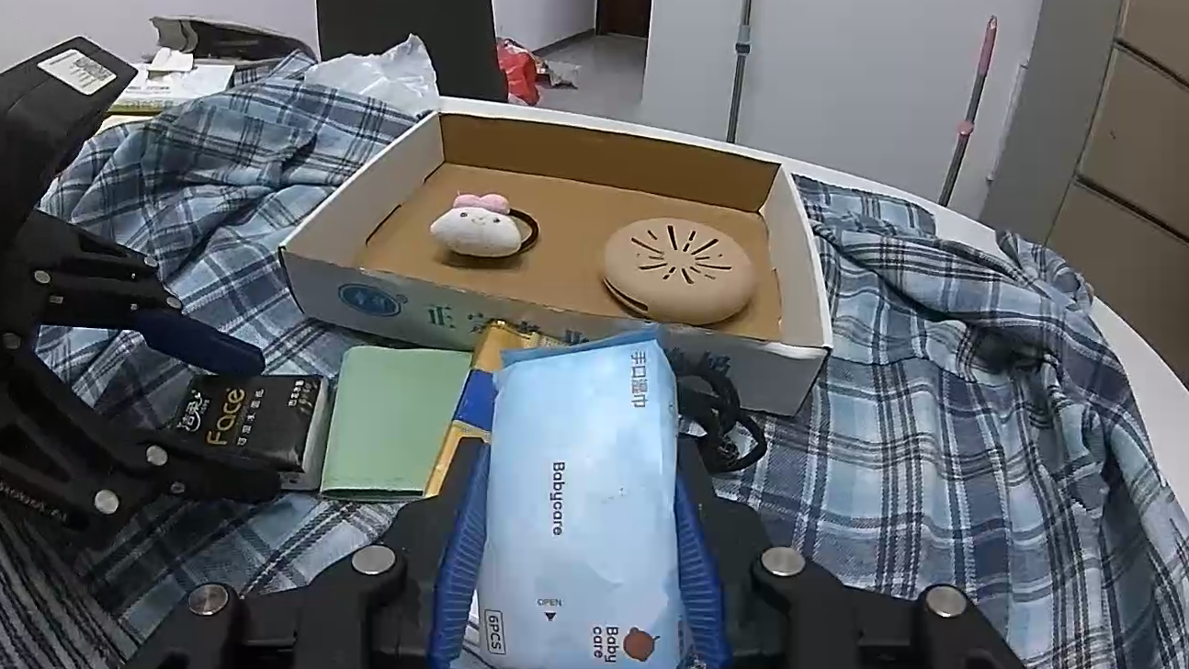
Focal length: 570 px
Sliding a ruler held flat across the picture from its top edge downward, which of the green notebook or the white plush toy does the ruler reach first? the white plush toy
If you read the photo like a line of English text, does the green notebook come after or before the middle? before
